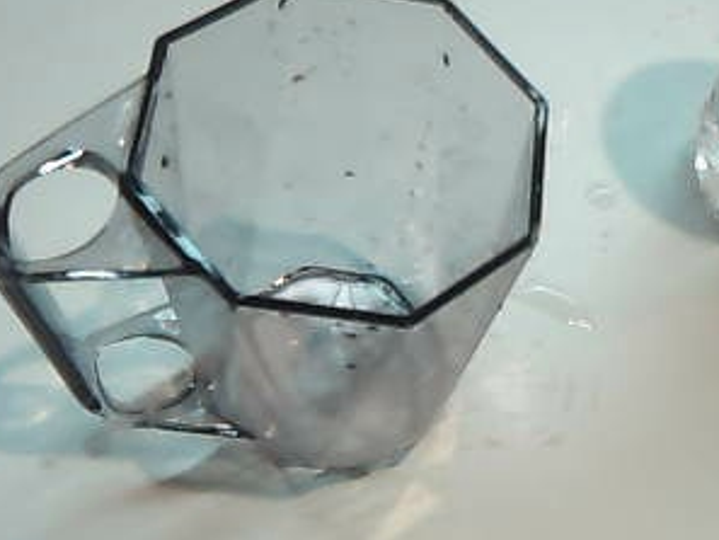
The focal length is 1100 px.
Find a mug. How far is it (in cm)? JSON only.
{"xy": [340, 216], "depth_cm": 29.8}
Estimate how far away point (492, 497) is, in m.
0.291
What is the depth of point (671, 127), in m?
0.352
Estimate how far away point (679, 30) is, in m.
0.369
